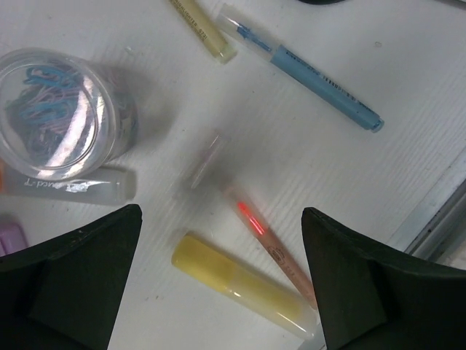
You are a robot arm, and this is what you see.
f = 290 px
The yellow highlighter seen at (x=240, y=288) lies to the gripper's right.
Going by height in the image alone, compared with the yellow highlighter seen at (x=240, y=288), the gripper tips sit higher.
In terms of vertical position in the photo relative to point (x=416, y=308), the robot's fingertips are further up.
